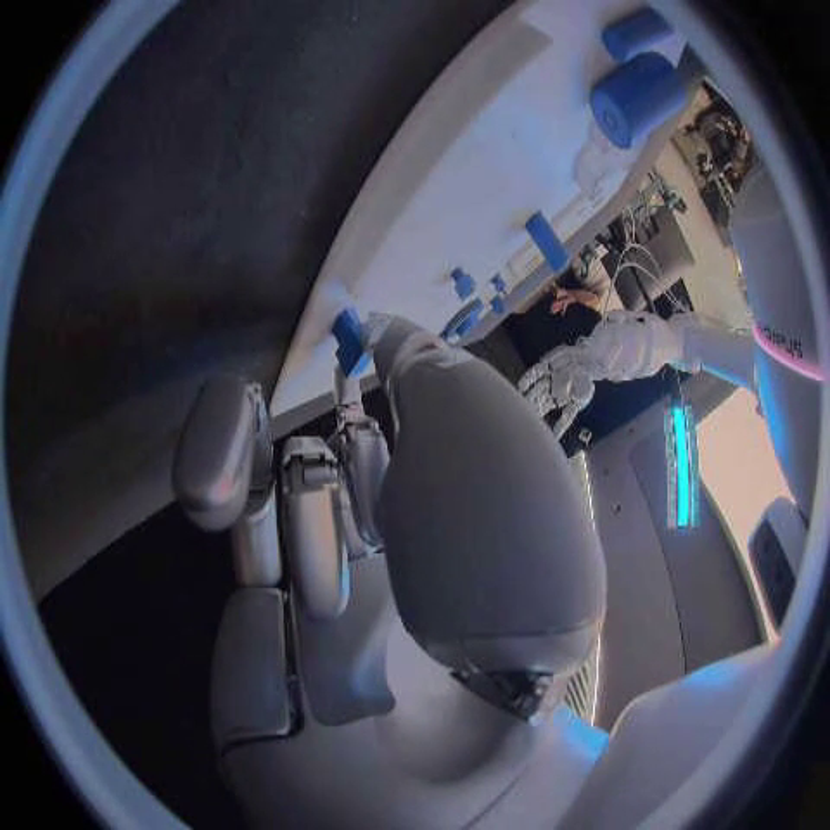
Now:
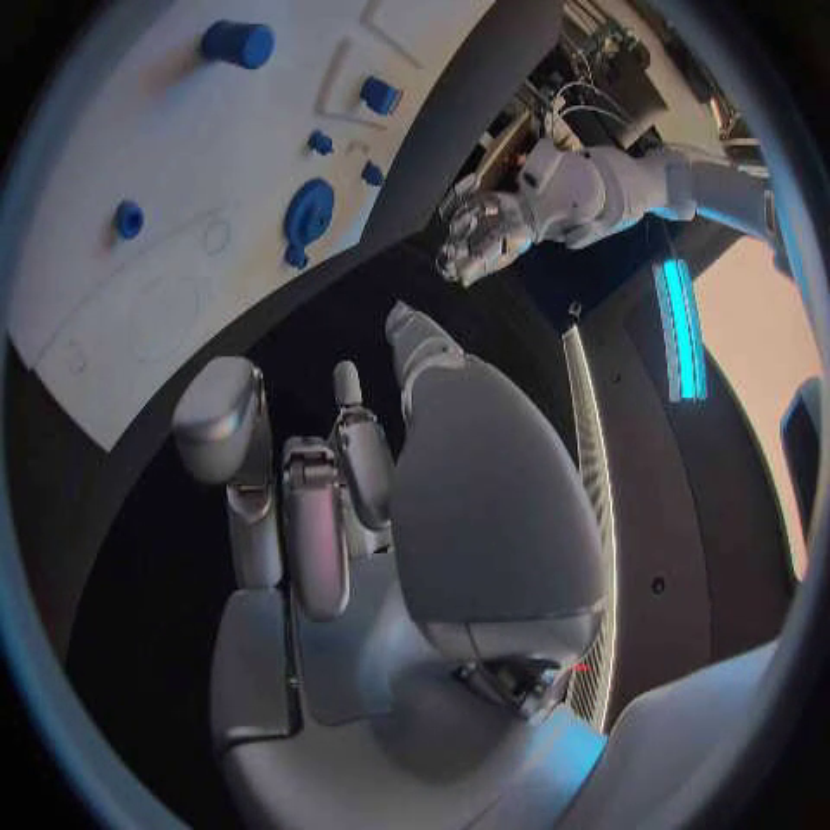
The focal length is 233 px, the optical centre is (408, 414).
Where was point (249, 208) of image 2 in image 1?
[452, 303]
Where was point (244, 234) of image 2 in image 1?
[437, 317]
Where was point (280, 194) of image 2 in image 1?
[463, 301]
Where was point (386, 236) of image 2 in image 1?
[465, 341]
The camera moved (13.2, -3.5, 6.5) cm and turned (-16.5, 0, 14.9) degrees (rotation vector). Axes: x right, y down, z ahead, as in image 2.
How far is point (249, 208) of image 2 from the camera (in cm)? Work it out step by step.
Match in image 1: (452, 303)
Lens distortion: too large to triangulate
Depth ≈ 12.5 cm
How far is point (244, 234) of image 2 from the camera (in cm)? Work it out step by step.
Match in image 1: (437, 317)
Lens distortion: too large to triangulate
Depth ≈ 13.8 cm
